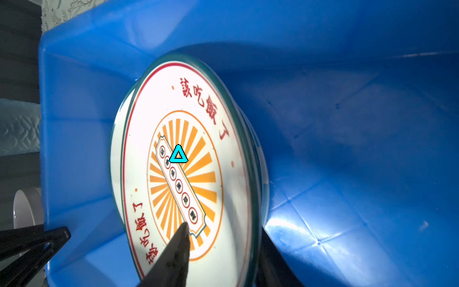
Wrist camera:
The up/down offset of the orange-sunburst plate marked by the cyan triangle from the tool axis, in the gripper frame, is 15 millimeters up.
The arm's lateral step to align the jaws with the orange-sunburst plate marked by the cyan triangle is 35 millimeters left.
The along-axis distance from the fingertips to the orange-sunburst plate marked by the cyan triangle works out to 58 millimeters.
